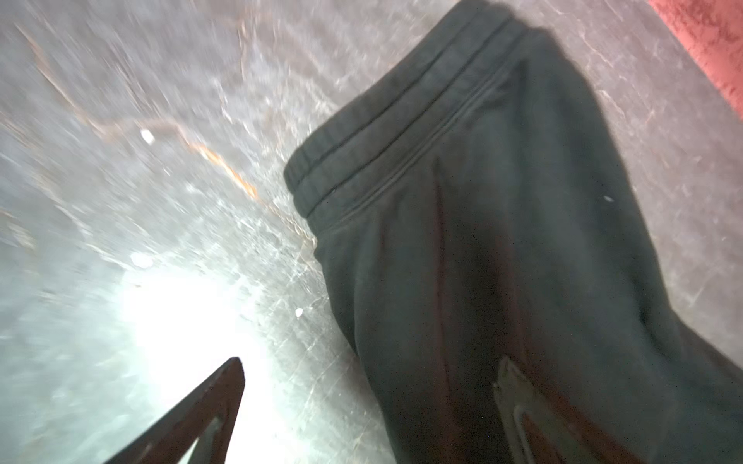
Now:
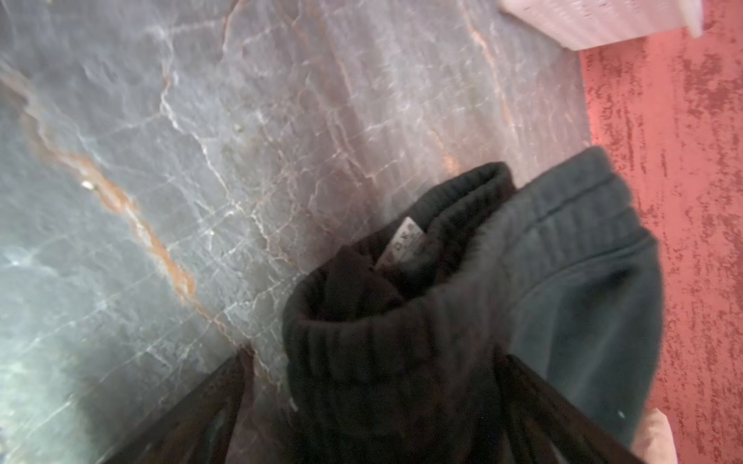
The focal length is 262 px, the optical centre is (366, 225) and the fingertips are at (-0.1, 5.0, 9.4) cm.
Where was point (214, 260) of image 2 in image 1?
[262, 177]
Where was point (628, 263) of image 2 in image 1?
[522, 56]
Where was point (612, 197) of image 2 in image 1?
[486, 20]
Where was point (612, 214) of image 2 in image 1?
[488, 34]
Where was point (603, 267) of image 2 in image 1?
[506, 73]
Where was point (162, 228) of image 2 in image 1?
[235, 166]
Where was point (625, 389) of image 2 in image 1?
[598, 172]
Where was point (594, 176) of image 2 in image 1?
[466, 15]
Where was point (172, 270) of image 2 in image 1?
[244, 185]
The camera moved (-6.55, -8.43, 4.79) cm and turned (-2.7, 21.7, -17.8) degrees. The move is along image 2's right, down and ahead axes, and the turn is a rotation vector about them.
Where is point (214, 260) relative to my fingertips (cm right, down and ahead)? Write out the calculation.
Match in image 1: (262, 177)
Lens distortion: small
With the camera's turn undone = (262, 177) rotated by (2.7, -21.7, 17.8) degrees = (149, 94)
Disparity in y = 94 - 260 = -166 px
Pixels from centre = 94 - 225 = -131 px
Depth = (focal length * move down - pixels from centre * move ahead) / disparity = (262 * (-8.43) - (-131) * 4.79) / (-166) = (-2208.66 - (-627.49)) / (-166) = -1581.17 / (-166) = 9.5 cm
Right of the camera = (x - centre x) * depth / focal length = (214 - 366) * 9.5 / 262 = -5.5 cm
Down from the camera = (y - centre y) * depth / focal length = (260 - 225) * 9.5 / 262 = 1.3 cm
Offset = (right, down, depth) - fingertips = (-5.5, 1.3, 9.5) - (-0.1, 5.0, 9.4) = (-5.4, -3.7, 0.1) cm
Would closing now pinch that exact spot? no
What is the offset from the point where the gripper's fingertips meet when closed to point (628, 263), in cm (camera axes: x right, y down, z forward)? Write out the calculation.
Match in image 1: (522, 56)
Lens distortion: small
With the camera's turn undone = (522, 56) rotated by (2.7, -21.7, 17.8) degrees = (449, 102)
Disparity in x = 449 - 628 = -179 px
Pixels from centre = 449 - 366 = 83 px
Depth = (focal length * move right - pixels from centre * move ahead) / disparity = (262 * (-6.55) - 83 * 4.79) / (-179) = (-1716.1 - 397.57) / (-179) = -2113.67 / (-179) = 11.8 cm
Right of the camera = (x - centre x) * depth / focal length = (628 - 366) * 11.8 / 262 = 11.8 cm
Down from the camera = (y - centre y) * depth / focal length = (263 - 225) * 11.8 / 262 = 1.7 cm
Offset = (right, down, depth) - fingertips = (11.8, 1.7, 11.8) - (-0.1, 5.0, 9.4) = (11.9, -3.3, 2.4) cm
Would closing now pinch that exact spot? no
